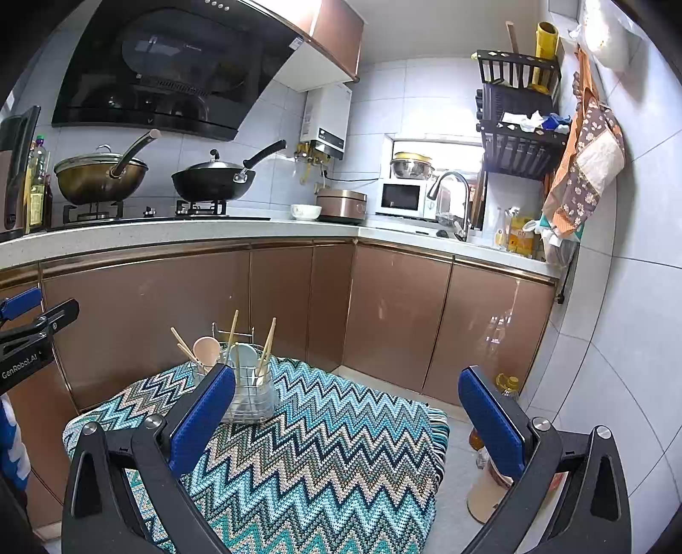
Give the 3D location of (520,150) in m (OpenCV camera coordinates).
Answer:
(0.764, -0.614, 0.845)

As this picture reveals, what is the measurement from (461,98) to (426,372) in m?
1.666

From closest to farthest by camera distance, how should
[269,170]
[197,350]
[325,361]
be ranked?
[197,350] → [325,361] → [269,170]

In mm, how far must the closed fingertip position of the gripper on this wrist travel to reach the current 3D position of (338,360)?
1228

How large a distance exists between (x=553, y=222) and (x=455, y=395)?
0.836 meters

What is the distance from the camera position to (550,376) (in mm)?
678

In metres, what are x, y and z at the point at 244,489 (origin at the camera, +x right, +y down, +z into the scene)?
(-0.144, 0.282, 0.273)

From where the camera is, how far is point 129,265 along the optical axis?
395mm

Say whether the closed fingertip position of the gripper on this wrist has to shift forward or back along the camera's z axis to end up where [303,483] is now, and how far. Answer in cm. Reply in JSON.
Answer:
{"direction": "forward", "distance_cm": 17.5}

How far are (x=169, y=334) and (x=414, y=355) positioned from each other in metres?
0.973

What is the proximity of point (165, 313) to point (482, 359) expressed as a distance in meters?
1.117

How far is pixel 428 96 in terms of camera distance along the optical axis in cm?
135.2

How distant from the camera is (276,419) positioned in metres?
0.436

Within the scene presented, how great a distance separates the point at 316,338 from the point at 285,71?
1.395 m

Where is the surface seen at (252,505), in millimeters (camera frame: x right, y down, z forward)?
(-126, 290, 248)

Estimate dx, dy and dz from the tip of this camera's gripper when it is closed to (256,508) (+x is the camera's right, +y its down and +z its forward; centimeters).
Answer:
(-12.2, 25.5, 11.6)

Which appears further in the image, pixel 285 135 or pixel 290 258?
pixel 285 135

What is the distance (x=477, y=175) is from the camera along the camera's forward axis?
1326 mm

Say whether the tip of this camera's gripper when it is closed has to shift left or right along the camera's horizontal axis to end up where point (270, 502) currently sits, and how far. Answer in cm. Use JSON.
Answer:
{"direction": "left", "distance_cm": 10.5}

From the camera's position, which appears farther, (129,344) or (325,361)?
(325,361)

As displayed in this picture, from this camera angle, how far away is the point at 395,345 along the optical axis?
3.855 ft

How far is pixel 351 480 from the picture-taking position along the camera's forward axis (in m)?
0.321

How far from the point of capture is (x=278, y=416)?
1.470 ft

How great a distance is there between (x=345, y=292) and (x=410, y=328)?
0.339 metres

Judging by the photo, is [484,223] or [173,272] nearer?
[173,272]

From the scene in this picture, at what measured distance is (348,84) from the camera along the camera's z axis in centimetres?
154.8

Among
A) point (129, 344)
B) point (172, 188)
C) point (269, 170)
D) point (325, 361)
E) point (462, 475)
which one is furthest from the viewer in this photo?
point (269, 170)
